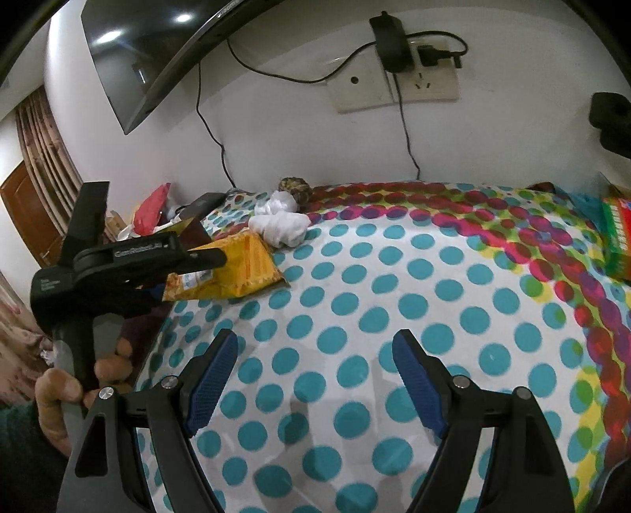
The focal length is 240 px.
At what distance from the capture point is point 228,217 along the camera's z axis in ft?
1.489

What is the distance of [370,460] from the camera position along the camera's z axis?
0.106 m

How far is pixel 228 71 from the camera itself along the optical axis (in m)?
0.302

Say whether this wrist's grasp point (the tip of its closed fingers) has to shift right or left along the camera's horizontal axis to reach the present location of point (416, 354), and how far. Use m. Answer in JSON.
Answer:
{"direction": "right", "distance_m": 0.041}

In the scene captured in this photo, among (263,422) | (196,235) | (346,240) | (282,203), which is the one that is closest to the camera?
(263,422)

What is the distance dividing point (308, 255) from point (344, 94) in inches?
8.92

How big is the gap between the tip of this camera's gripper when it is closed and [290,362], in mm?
65

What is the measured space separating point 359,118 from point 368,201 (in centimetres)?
12.2

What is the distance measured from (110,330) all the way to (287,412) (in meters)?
0.144

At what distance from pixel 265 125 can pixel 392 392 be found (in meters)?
0.425

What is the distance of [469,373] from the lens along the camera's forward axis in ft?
0.398

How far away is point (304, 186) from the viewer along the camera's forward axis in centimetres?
33.7

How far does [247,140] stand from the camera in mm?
409

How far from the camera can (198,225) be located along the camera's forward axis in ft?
1.214

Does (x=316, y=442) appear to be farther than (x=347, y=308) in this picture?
No

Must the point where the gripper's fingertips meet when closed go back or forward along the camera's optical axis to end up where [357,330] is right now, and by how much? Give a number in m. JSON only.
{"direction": "forward", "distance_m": 0.051}

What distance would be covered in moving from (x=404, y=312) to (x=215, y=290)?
18.2 cm

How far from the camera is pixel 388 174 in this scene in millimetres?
335

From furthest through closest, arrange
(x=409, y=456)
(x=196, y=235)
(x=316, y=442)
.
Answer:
(x=196, y=235) > (x=316, y=442) > (x=409, y=456)

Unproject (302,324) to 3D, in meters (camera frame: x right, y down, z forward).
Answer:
(-0.010, 0.048, 0.203)

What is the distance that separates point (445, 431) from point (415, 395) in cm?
2.8

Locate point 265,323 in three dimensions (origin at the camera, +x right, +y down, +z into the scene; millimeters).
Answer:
(-45, 51, 218)

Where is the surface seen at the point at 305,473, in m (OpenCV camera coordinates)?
(-0.006, 0.126, 0.110)

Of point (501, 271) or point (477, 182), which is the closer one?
point (501, 271)

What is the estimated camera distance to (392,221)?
0.858 feet

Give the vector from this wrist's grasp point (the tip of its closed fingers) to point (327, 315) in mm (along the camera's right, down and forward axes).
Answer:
(10, 3, 73)
